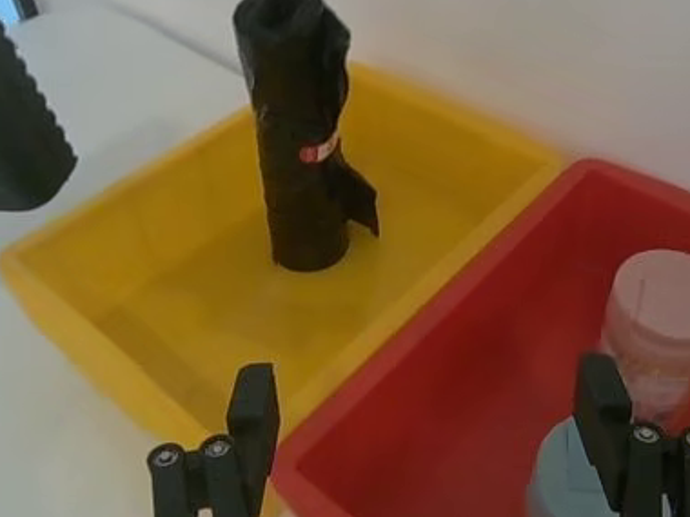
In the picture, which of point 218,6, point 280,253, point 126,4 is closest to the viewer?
point 280,253

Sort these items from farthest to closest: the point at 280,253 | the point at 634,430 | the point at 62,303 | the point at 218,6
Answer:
the point at 218,6 → the point at 280,253 → the point at 62,303 → the point at 634,430

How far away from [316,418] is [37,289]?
0.501ft

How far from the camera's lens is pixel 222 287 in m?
0.419

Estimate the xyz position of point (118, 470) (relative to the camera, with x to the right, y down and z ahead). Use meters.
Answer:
(-0.105, 0.099, 0.346)

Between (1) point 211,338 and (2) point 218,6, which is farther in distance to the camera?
(2) point 218,6

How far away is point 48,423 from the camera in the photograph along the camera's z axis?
368 millimetres

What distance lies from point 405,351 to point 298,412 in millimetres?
51

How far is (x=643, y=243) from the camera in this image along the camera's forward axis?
36.8 centimetres

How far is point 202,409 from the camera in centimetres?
36.5

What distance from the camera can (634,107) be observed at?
35.1cm

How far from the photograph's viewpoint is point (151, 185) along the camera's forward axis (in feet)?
1.298

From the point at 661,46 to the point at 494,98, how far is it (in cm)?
11.0

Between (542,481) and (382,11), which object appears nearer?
(542,481)

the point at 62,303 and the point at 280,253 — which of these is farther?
the point at 280,253

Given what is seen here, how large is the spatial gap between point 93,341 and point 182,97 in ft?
0.999

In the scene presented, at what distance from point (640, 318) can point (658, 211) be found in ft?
0.310

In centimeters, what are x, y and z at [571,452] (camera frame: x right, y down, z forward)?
(7.7, 6.6, 24.0)

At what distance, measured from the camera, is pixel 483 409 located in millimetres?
349

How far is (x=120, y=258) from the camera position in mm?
404

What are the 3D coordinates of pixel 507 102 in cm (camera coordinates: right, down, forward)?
(9.5, -9.2, 40.9)

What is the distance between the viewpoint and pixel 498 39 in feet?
1.274

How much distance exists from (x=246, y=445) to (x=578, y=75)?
0.287 metres
